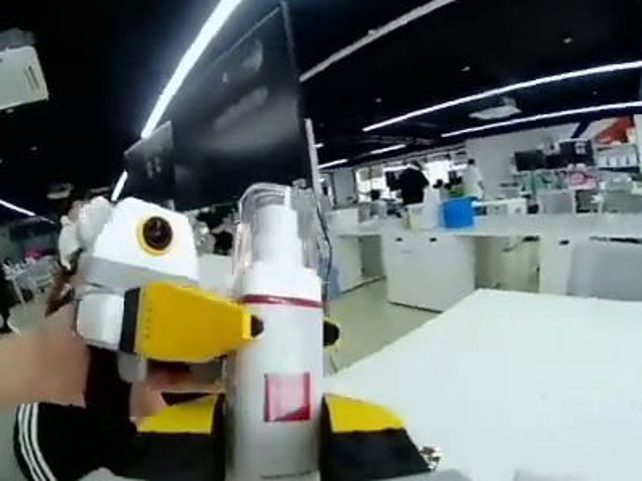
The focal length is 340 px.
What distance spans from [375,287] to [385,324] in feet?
3.899

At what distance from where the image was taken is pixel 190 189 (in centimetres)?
88.7

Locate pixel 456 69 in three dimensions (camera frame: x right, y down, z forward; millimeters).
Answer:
(1755, -2114, 3622)

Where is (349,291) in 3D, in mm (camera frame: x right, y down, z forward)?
(344, 599, 3927)

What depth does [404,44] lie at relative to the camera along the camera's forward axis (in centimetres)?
306.7

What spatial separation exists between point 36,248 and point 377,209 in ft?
17.003

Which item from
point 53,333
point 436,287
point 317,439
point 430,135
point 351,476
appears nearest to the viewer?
point 351,476

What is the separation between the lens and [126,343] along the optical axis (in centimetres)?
11.1

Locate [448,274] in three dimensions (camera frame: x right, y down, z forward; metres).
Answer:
(1.079, 0.276, 2.709)

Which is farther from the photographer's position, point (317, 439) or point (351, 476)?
point (317, 439)

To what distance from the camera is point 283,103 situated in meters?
0.541

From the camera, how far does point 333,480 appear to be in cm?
6.9

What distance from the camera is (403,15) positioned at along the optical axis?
8.090 feet

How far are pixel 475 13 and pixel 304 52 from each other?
178.2cm

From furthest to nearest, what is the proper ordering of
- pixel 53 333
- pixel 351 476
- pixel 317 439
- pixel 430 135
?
1. pixel 430 135
2. pixel 53 333
3. pixel 317 439
4. pixel 351 476

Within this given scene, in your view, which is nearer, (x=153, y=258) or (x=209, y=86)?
(x=153, y=258)

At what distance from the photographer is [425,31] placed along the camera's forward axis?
9.105 ft

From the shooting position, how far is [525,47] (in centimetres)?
285.6

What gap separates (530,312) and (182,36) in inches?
113.80

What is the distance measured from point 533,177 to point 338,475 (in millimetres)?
5450

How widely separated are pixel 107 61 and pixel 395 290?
343.6 centimetres

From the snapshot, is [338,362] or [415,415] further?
[338,362]

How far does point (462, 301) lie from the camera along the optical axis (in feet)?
3.593
